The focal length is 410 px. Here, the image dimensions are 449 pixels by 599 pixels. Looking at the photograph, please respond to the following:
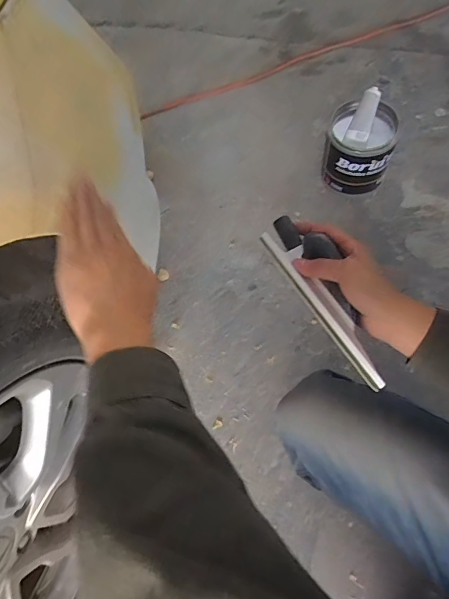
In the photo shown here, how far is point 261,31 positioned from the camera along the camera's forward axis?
4.208ft

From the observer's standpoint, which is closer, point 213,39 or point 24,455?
point 24,455

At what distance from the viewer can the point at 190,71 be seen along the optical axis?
1.305 meters

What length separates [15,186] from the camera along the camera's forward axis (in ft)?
1.070

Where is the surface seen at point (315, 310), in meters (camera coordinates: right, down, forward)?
(0.095, 0.011, 0.431)

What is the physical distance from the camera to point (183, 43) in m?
1.256

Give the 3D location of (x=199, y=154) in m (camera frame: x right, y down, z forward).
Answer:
(-0.076, -0.431, 1.223)

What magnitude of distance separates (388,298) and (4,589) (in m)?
0.567

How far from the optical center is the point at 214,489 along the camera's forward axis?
24.1 cm

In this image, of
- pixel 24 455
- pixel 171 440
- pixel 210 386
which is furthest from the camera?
pixel 210 386

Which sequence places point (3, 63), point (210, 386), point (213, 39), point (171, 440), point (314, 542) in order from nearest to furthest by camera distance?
point (171, 440), point (3, 63), point (314, 542), point (210, 386), point (213, 39)

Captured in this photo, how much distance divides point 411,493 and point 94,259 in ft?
1.410

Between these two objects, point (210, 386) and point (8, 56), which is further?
point (210, 386)

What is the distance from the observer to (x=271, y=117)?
117.1 cm

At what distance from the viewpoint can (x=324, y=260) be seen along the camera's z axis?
42.5cm

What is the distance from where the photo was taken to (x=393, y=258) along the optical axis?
0.917 m

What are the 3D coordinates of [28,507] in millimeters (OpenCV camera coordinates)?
(-249, 263, 529)

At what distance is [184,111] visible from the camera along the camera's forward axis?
118.7cm

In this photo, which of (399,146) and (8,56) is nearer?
(8,56)

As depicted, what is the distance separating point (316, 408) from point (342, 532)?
0.333m

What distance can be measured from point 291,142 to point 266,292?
0.507m

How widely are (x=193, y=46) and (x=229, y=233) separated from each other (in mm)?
701

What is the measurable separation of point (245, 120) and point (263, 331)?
0.661m
